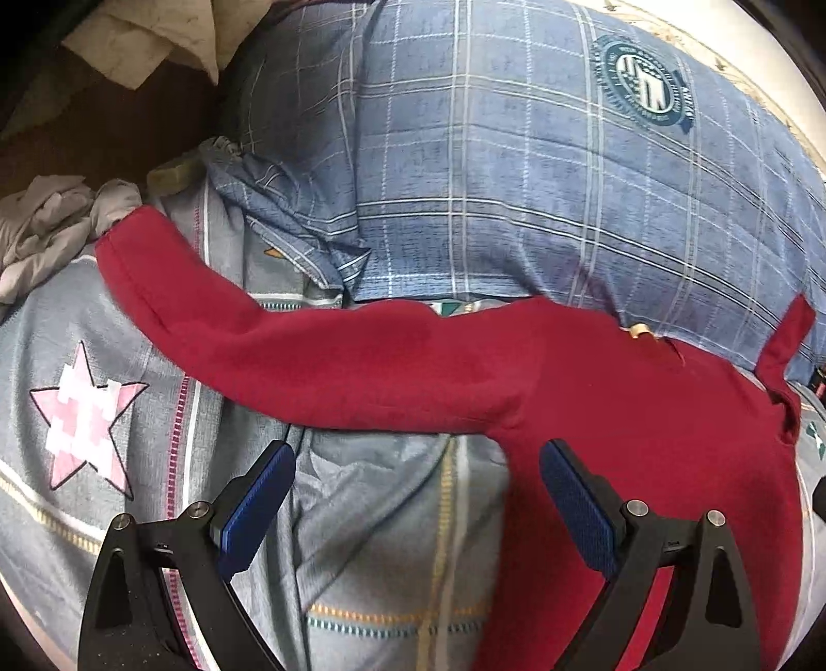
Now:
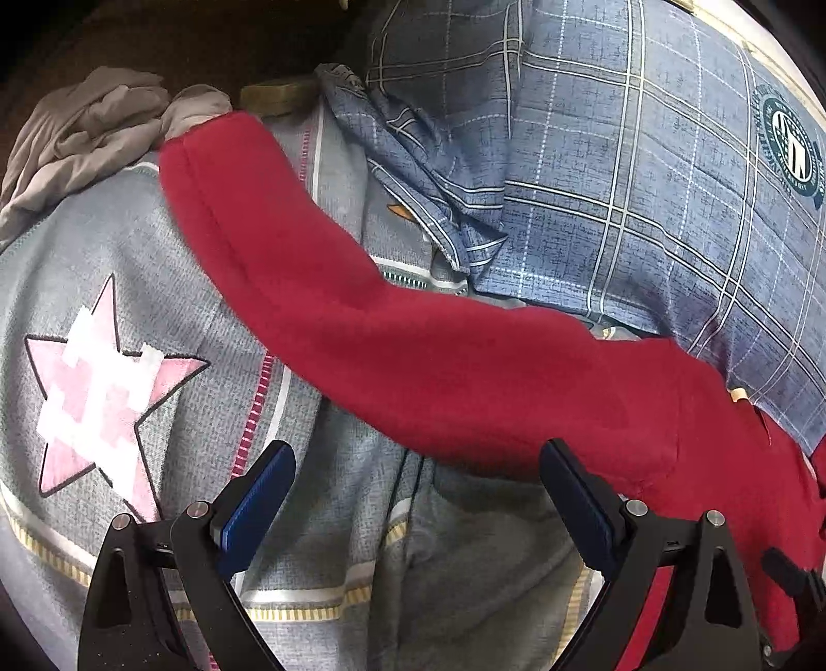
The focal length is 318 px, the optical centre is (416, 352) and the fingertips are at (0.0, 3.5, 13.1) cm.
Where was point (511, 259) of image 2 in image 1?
[379, 267]
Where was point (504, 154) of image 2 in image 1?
[350, 182]
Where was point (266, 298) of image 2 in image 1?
[180, 339]
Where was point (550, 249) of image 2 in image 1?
[408, 250]
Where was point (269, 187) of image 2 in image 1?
[172, 264]
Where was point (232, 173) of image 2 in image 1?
[147, 258]
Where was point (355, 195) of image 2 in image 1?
[236, 250]
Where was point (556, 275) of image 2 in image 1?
[419, 271]
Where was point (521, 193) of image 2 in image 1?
[372, 210]
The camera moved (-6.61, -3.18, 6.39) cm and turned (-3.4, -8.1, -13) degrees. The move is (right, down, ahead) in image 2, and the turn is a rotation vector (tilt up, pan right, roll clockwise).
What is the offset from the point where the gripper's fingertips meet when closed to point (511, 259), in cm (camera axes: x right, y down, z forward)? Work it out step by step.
Same point in image 1: (379, 267)
Lens distortion: too large to triangulate
Depth by eye ~ 31.5 cm
Right of the camera ~ 10.0 cm
Down from the camera ~ -9.8 cm
Offset = (right, down, depth) - fingertips = (10.0, -9.8, 31.5) - (0.0, 3.5, 13.1) = (10.0, -13.3, 18.4) cm
If I closed now, would that point be between the fingertips? no
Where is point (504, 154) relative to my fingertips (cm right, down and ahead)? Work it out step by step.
Same point in image 1: (350, 182)
Lens distortion: too large to triangulate
Depth by eye ~ 25.3 cm
Right of the camera ~ 8.4 cm
Down from the camera ~ -19.0 cm
Offset = (right, down, depth) - fingertips = (8.4, -19.0, 25.3) - (0.0, 3.5, 13.1) = (8.4, -22.5, 12.2) cm
If I closed now, would that point be between the fingertips? no
